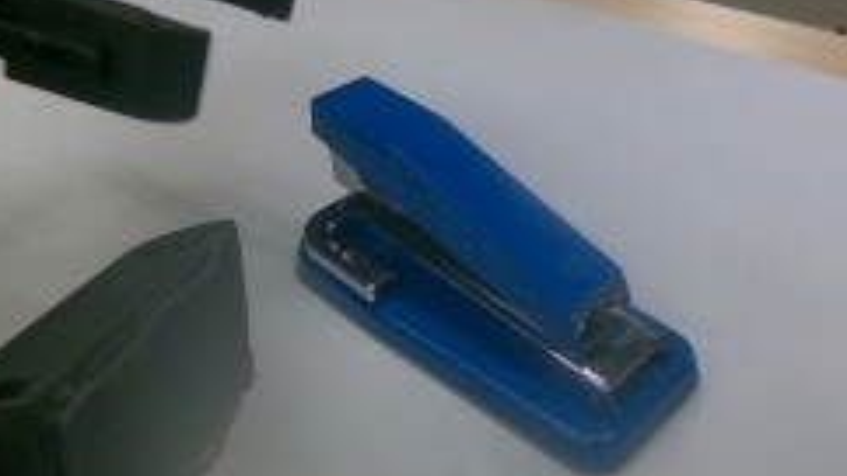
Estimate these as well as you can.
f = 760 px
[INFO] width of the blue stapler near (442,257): 5.8 centimetres.
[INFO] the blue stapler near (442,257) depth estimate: 22.4 centimetres.
